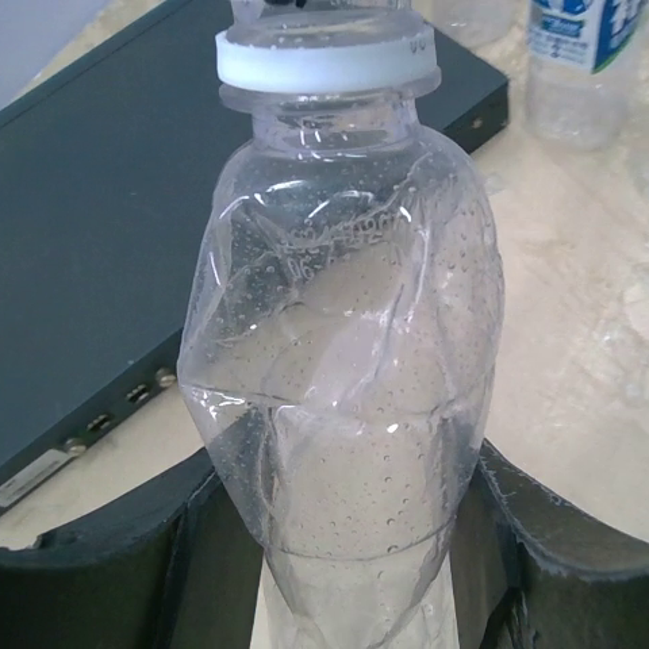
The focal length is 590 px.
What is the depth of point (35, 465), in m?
0.352
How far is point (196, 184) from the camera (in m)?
0.397
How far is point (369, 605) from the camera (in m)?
0.099
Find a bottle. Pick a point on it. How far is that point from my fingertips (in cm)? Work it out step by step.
Where the fingertips would meet: pixel (361, 423), depth ≈ 14.8 cm
Bottle: pixel (583, 37), depth ≈ 31.8 cm
Forward = object depth − fingertip depth = 31.8 − 14.8 = 17.0 cm
Right of the fingertips ≈ 11.3 cm
Down from the fingertips ≈ -18.3 cm
Straight-line distance = √(forward² + right² + down²) = √(17.0² + 11.3² + (-18.3)²) = 27.4 cm
